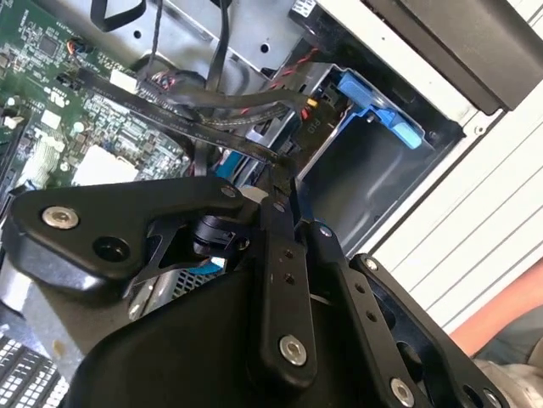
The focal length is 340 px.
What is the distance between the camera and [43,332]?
0.06 m

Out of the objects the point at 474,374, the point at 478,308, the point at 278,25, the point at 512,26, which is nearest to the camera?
the point at 474,374

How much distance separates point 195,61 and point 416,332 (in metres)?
0.26

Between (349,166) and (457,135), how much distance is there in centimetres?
9.6

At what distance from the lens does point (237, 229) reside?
108 mm

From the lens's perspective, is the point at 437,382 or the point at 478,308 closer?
the point at 437,382

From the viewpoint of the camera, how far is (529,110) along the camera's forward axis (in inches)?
12.49

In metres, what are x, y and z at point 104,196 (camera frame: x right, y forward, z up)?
(-0.040, 0.080, 0.002)

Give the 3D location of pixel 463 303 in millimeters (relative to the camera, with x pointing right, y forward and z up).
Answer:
(239, 413, -123)

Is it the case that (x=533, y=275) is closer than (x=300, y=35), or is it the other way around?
(x=300, y=35)

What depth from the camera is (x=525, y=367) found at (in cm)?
65.2

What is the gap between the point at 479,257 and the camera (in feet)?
1.26

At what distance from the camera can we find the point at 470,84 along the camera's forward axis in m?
0.14

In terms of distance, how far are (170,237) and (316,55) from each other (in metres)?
0.14

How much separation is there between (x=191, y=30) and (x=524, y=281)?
522mm

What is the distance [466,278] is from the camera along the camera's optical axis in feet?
1.30

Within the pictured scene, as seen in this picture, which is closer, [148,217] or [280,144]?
[148,217]

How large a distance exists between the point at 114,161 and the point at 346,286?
262 millimetres

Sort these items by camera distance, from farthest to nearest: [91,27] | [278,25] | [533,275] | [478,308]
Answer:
[533,275], [478,308], [91,27], [278,25]

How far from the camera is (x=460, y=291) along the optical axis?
40.4cm

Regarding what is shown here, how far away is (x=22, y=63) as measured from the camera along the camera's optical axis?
26.3 cm

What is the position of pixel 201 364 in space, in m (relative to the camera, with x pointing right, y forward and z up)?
(-0.013, 0.061, -0.030)

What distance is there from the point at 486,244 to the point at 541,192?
76 millimetres
